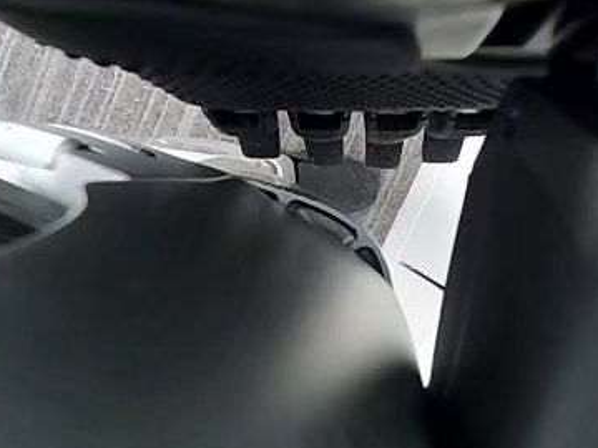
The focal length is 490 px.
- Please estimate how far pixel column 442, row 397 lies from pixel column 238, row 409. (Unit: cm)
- 2.9cm
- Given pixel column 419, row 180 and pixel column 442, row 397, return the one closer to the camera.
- pixel column 442, row 397
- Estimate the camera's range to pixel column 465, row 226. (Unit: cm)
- 6.9cm
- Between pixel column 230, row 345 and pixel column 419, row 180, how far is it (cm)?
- 60.3cm
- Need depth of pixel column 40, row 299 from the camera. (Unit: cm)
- 7.5cm
